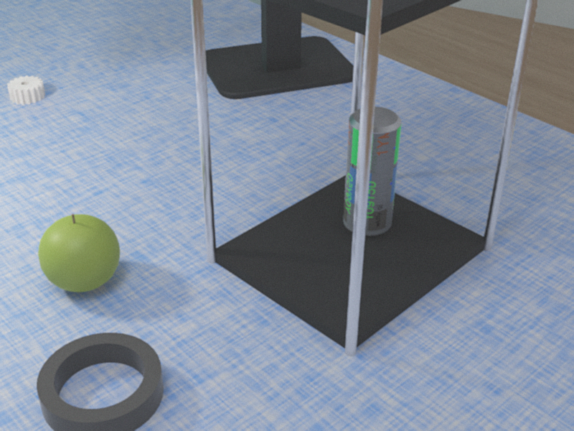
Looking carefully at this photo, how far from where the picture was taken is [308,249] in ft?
2.789

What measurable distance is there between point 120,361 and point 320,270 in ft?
0.723

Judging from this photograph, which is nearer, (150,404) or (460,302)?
(150,404)

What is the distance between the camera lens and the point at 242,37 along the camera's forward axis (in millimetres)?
1354

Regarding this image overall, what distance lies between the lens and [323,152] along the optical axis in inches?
41.02

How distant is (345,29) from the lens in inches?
133.42

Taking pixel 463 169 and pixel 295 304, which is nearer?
pixel 295 304

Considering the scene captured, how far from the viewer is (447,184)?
0.980 meters

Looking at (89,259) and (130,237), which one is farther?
(130,237)

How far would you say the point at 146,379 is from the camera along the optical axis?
68.1 centimetres

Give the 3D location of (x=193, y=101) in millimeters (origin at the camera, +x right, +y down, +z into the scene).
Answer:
(-135, -164, 1159)

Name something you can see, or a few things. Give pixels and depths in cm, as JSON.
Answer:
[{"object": "gear", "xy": [26, 90], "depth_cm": 113.7}, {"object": "can", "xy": [379, 170], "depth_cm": 81.7}]

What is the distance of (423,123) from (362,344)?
451mm

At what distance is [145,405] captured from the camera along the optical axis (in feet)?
2.178

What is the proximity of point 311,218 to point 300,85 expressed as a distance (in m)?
0.348

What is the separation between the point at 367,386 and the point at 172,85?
64.8cm

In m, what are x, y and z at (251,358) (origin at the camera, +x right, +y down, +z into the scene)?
(-0.033, 0.130, 0.736)

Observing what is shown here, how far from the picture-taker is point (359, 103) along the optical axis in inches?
36.31
